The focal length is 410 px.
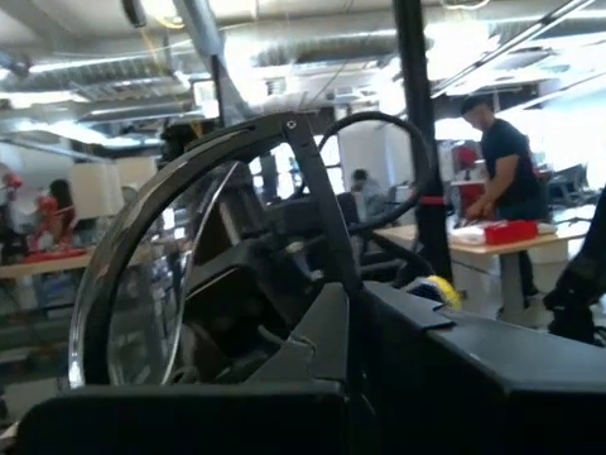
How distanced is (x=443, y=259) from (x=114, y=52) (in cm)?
461.9

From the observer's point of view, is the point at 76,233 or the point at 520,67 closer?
the point at 76,233

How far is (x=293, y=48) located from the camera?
4.268m

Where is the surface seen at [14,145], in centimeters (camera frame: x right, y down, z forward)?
(-310.8, -87.8, 454.6)

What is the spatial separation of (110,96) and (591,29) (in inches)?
210.84

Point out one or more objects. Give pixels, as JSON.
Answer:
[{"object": "bright hoop", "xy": [133, 273]}]

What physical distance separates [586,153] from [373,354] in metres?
5.478

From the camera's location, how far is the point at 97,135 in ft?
16.302

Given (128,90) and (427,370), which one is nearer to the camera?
(427,370)

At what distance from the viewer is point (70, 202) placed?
6.686 ft

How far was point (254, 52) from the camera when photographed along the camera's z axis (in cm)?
420.3

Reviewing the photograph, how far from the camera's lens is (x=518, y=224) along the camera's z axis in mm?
2170

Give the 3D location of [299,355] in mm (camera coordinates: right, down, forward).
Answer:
(0, 21, 66)

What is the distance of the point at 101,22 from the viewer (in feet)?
13.055

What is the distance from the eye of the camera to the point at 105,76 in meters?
4.583

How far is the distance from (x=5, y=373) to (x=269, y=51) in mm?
3522

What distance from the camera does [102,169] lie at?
203.2cm

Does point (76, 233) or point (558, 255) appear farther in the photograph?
point (558, 255)
